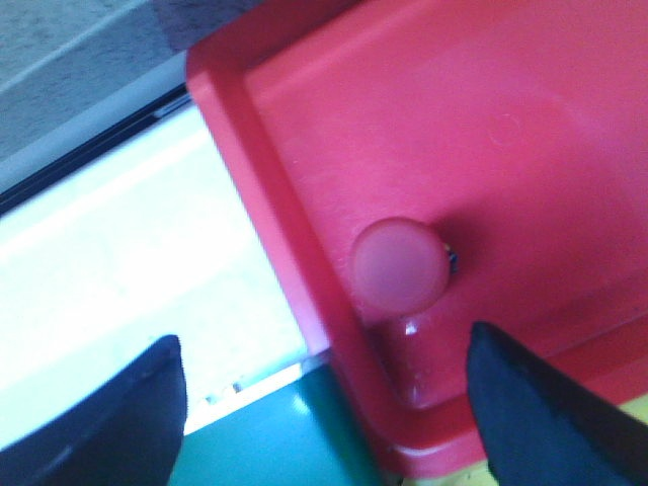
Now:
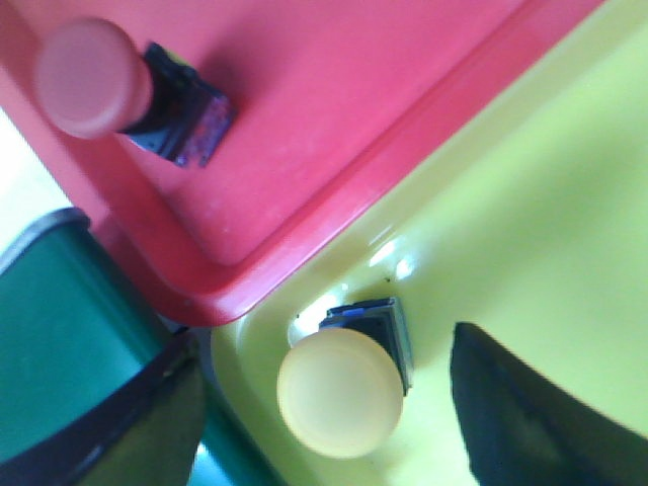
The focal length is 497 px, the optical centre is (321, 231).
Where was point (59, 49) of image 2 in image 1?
[379, 233]
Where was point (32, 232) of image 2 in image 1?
[300, 373]
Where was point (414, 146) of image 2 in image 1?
out of view
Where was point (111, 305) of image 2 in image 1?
[354, 459]
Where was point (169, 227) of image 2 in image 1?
[367, 362]
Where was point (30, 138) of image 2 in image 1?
[271, 255]
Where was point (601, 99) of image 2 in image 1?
out of view
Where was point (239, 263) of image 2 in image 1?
[429, 417]
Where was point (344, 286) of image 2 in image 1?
hidden
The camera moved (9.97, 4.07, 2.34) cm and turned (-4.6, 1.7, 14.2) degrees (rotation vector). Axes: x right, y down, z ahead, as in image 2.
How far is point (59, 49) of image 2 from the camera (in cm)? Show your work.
Match in image 1: (379, 233)
Lens distortion: small
Corrected for the turn = (379, 233) rotated by (4.6, -1.7, -14.2) degrees = (358, 181)
Disparity in x = 358 - 59 = 299 px
Pixels from centre = 358 - 321 = 37 px
Depth = (focal length * move right - pixels from centre * move ahead) / disparity = (497 * 9.97 - 37 * 2.34) / 299 = (4955.09 - 86.58) / 299 = 4868.51 / 299 = 16.3 cm
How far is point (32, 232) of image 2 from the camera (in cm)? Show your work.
Match in image 1: (300, 373)
Lens distortion: small
Corrected for the turn = (300, 373) rotated by (4.6, -1.7, -14.2) degrees = (316, 334)
Disparity in x = 316 - 32 = 284 px
Pixels from centre = 316 - 321 = -5 px
Depth = (focal length * move right - pixels from centre * move ahead) / disparity = (497 * 9.97 - (-5) * 2.34) / 284 = (4955.09 - (-11.7)) / 284 = 4966.79 / 284 = 17.5 cm
